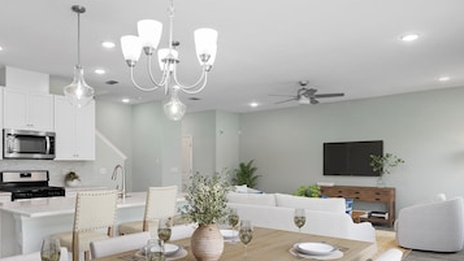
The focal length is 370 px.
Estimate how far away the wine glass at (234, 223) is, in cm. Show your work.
Endpoints: (233, 208), (235, 237)
True size ≈ 15.6 cm
Size in the image = √((235 − 233)² + (237 − 208)²) = 29 px
Distance from the camera = focal length × true size / size in the image = 370 × 15.6 / 29 = 199.0 cm
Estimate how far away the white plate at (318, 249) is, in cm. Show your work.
Endpoints: (294, 249), (337, 249)
True size ≈ 23.7 cm
Size in the image = 337 − 294 = 43 px
Distance from the camera = focal length × true size / size in the image = 370 × 23.7 / 43 = 203.9 cm
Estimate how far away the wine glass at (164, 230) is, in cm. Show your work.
Endpoints: (166, 217), (164, 244)
True size ≈ 13.0 cm
Size in the image = √((166 − 164)² + (244 − 217)²) = 27 px
Distance from the camera = focal length × true size / size in the image = 370 × 13.0 / 27 = 178.1 cm
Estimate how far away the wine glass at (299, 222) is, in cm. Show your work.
Endpoints: (300, 208), (300, 232)
True size ≈ 14.3 cm
Size in the image = 232 − 208 = 24 px
Distance from the camera = focal length × true size / size in the image = 370 × 14.3 / 24 = 220.5 cm
